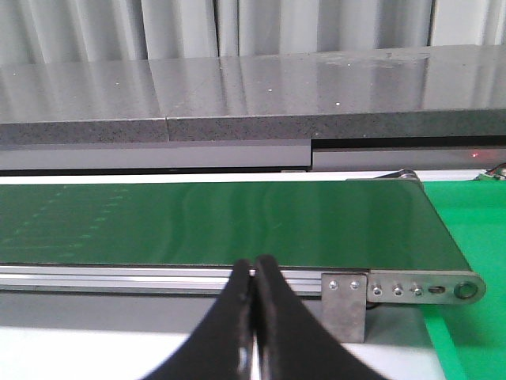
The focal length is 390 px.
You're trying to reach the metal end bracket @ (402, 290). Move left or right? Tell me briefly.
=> Should be right.
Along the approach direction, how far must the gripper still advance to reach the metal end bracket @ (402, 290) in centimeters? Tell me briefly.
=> About 14.3 centimetres.
